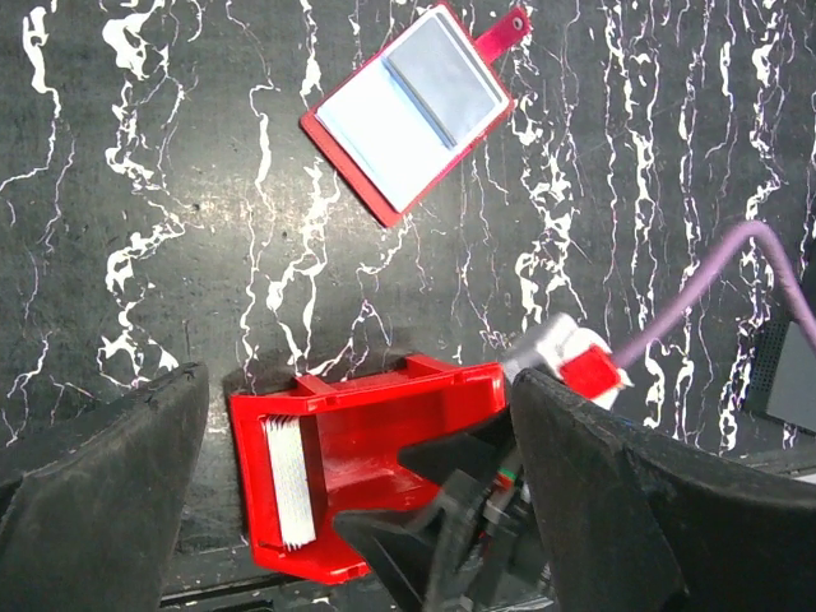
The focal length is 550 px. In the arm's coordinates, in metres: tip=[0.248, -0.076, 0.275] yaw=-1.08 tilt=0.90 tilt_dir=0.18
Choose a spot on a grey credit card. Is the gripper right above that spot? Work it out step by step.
Grey credit card: pixel (437, 69)
Where the gripper would land: (229, 322)
Offset right in the image ≈ 0.156 m
Offset up in the image ≈ 0.194 m
Image right, in the arm's axes = (cos(yaw), sin(yaw)) = (cos(-1.08), sin(-1.08)) = (0.471, -0.882)
Image up, in the arm's axes = (-sin(yaw), cos(yaw)) = (0.882, 0.471)
Move = offset right × image right + offset up × image up = 0.156 × (0.471, -0.882) + 0.194 × (0.882, 0.471) = (0.245, -0.046) m
New position = tip + move = (0.248, -0.076) + (0.245, -0.046) = (0.493, -0.122) m
Length of the move = √(0.245² + (-0.046)²) = 0.249 m
Lined up (within 0.02 m)? 0.249 ≥ 0.02, so no
